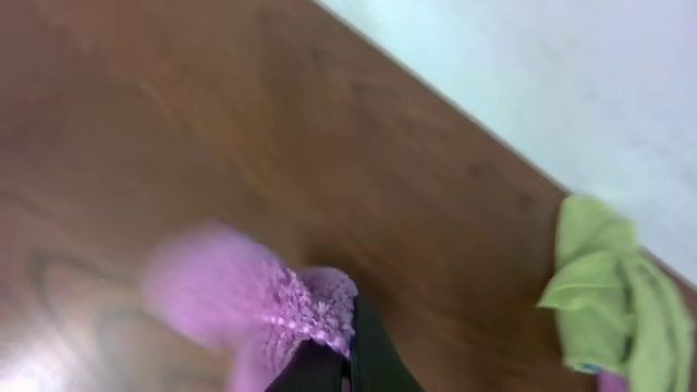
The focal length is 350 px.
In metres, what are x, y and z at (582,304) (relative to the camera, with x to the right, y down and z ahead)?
(0.318, 0.148, 0.470)

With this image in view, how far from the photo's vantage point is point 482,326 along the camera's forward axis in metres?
0.47

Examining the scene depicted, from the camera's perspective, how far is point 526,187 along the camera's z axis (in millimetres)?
593

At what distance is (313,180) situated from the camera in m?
0.50

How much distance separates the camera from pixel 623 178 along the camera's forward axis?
0.57m

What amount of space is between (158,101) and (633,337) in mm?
695

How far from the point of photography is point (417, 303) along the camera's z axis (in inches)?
18.29

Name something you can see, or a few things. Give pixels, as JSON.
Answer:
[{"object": "purple cloth", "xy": [251, 294]}]

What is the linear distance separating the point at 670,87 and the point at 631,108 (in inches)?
1.86

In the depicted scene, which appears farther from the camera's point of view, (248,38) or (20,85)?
(248,38)

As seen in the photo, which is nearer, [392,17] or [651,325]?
[651,325]

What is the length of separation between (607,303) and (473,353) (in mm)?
191

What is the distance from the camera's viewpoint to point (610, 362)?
44.1 cm

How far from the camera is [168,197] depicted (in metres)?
0.44

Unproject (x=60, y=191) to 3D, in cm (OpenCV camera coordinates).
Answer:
(-33.5, -0.4, 41.1)

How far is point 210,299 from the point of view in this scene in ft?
1.33

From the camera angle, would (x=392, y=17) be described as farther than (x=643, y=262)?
Yes

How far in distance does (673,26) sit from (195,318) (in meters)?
0.65
